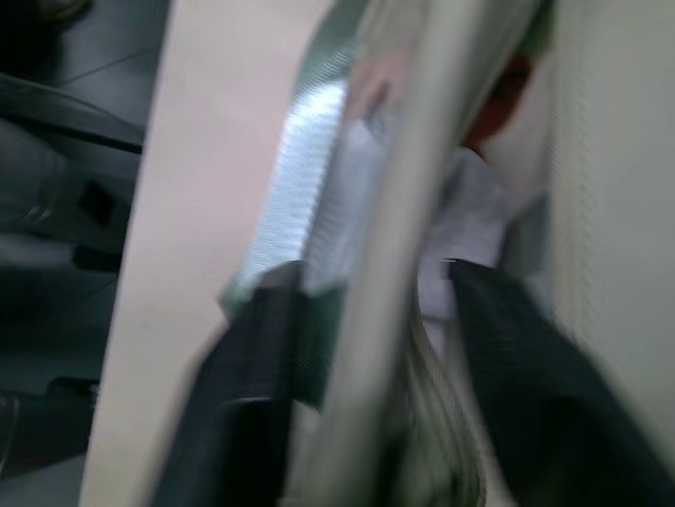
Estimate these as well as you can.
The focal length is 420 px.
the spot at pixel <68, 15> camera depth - 93.9cm
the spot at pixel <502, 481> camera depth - 7.1cm
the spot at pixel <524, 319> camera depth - 7.3cm
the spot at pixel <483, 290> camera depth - 7.8cm
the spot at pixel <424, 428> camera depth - 8.2cm
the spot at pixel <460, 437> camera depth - 8.4cm
